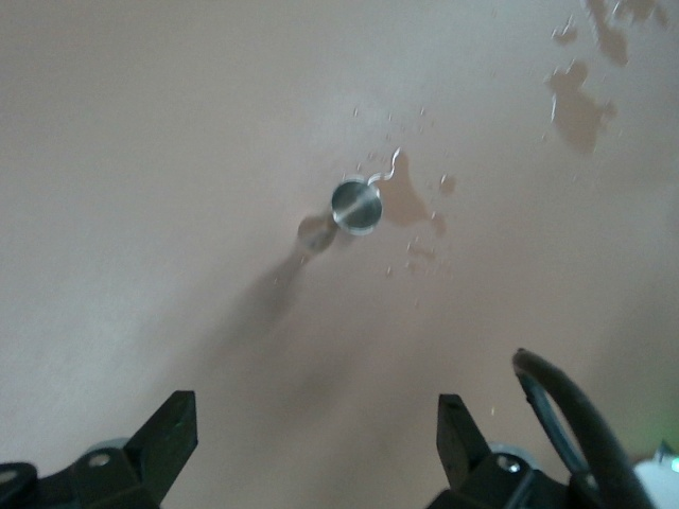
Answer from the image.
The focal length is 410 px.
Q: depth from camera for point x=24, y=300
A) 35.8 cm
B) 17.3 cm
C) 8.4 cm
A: A
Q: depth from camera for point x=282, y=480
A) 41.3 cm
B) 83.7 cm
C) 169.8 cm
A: A
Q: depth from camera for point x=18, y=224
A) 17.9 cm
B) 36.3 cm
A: B
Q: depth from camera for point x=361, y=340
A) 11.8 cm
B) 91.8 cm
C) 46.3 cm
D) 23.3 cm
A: C
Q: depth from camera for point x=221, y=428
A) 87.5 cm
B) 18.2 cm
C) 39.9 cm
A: C
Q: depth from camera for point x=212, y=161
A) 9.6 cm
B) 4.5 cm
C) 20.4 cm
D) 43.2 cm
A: D
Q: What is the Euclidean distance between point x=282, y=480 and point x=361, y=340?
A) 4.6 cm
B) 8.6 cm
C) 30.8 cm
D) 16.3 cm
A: D
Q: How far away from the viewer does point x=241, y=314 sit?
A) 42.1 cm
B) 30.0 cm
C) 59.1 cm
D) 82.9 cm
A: A
